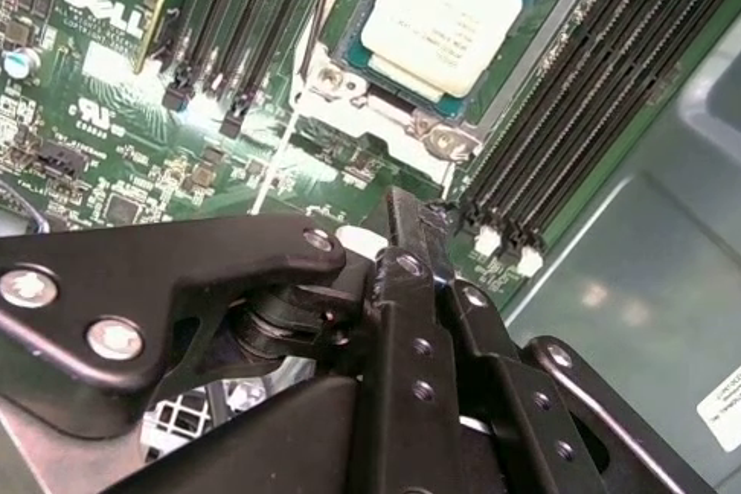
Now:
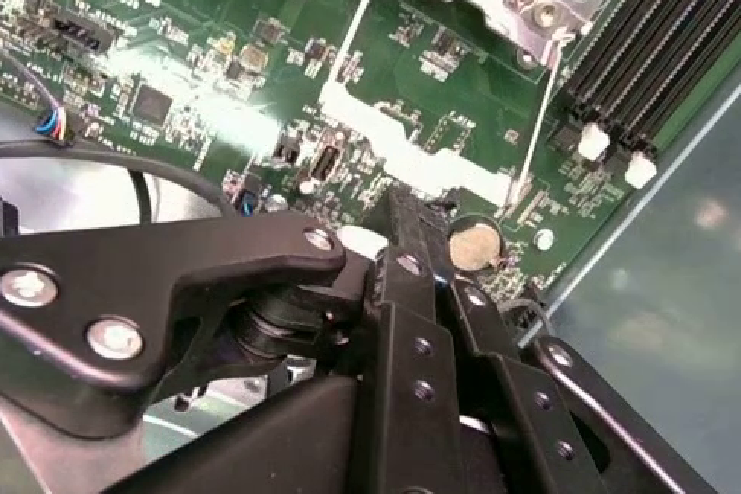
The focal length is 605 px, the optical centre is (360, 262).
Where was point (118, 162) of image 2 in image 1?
hidden
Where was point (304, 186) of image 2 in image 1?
hidden
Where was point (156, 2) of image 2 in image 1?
[120, 133]
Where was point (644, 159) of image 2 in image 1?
[533, 253]
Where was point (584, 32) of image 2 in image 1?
[477, 152]
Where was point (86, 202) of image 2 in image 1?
hidden
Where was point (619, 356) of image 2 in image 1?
hidden
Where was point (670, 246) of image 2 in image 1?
[553, 327]
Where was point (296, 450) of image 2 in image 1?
on the gripper
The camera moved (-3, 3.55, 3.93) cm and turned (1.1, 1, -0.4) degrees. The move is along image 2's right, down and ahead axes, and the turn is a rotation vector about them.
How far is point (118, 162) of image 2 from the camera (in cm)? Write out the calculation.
Match in image 1: hidden, so can't triangulate
Depth ≈ 20.1 cm
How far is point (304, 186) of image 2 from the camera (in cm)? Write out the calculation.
Match in image 1: hidden, so can't triangulate
Depth ≈ 20.3 cm
